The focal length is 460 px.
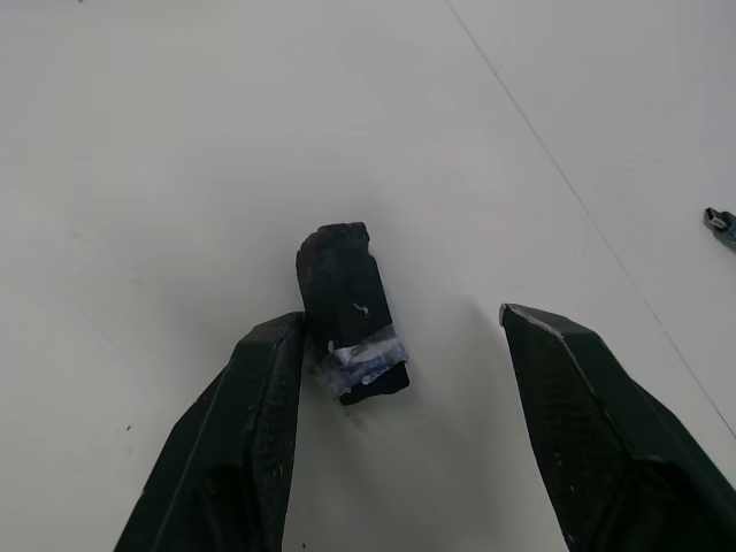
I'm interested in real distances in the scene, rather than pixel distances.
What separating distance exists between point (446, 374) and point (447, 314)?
0.016 m

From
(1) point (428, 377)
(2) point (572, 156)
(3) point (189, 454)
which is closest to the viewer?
(3) point (189, 454)

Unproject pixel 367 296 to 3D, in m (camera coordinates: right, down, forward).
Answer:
(0.001, 0.004, 0.098)

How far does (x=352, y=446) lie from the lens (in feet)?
0.331

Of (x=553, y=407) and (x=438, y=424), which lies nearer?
(x=553, y=407)

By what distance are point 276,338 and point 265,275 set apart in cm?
2.3

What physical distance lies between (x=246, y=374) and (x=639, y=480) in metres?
0.057

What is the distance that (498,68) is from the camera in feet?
0.515

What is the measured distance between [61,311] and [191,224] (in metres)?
0.031

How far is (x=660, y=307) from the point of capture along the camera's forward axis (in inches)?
6.36

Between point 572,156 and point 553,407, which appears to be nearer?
point 553,407

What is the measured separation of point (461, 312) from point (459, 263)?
0.014 metres

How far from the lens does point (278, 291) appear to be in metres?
0.104

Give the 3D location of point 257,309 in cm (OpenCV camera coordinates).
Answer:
(-2.4, 0.8, 10.2)

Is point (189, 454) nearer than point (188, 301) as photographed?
Yes

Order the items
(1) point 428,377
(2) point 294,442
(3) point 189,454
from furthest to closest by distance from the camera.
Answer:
(1) point 428,377, (2) point 294,442, (3) point 189,454

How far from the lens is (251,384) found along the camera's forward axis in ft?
0.228

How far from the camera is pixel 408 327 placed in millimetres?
114

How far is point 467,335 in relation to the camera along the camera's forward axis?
4.72 inches

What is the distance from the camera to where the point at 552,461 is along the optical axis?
7.8 cm

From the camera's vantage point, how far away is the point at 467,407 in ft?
0.370

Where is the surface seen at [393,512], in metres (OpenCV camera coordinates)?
(0.007, 0.053, 0.100)

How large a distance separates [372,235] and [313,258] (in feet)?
0.074
